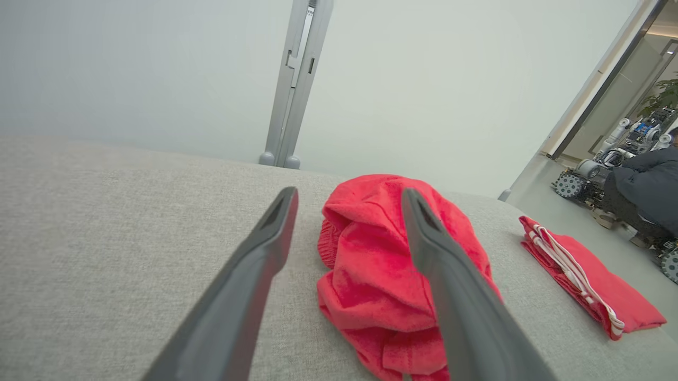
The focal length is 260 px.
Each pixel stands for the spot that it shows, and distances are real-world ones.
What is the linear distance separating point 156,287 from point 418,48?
27.87 inches

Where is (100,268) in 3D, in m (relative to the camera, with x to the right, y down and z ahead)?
(-0.173, 0.063, 0.180)

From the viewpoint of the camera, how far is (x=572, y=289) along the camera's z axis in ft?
1.123

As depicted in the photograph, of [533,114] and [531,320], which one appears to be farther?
[533,114]

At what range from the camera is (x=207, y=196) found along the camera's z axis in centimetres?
28.4

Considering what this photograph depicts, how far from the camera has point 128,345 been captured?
5.88 inches

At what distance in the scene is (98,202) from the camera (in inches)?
9.03

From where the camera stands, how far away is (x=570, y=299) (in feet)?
1.104

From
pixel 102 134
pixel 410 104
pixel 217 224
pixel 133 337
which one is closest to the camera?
pixel 133 337

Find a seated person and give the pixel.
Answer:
(643,186)

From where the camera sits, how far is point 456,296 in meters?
0.061

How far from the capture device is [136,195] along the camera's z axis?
25.2 centimetres

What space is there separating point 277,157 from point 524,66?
789 mm

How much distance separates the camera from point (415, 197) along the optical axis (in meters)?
0.096

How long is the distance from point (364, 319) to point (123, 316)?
6.15 inches

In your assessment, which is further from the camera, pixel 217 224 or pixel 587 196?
pixel 587 196

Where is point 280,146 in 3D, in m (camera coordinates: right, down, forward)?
(-0.156, -0.098, 0.699)

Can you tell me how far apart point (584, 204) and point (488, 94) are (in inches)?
89.07
